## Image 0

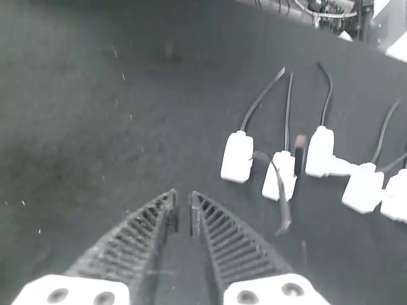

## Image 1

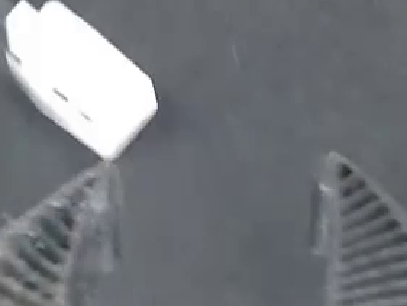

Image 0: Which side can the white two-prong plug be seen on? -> right
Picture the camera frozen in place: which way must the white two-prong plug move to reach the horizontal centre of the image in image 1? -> right
